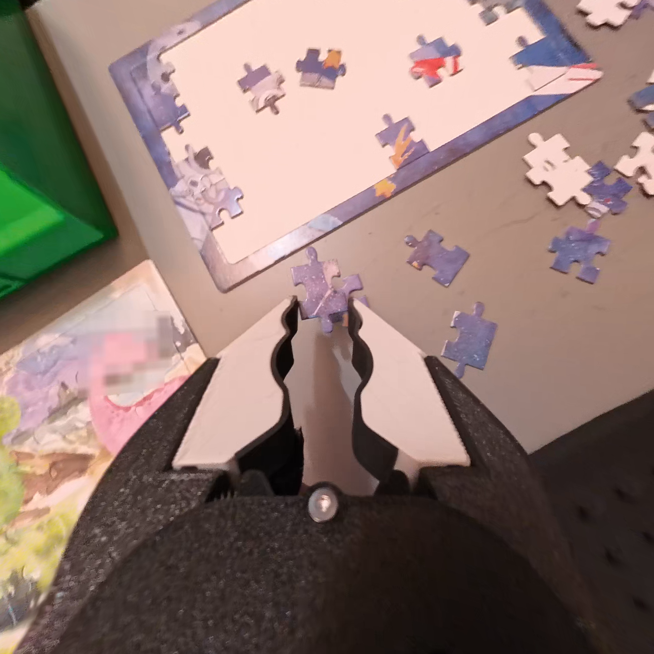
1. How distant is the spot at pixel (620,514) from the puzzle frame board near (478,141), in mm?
Approx. 235 millimetres
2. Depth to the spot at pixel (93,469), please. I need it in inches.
Approx. 7.4 inches
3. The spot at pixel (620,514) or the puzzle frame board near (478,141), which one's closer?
The spot at pixel (620,514)
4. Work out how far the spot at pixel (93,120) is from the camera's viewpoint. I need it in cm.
Approx. 22.0 centimetres
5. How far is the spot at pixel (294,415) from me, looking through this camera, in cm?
Approx. 18.2 centimetres
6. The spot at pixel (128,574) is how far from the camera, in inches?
Approx. 1.7 inches
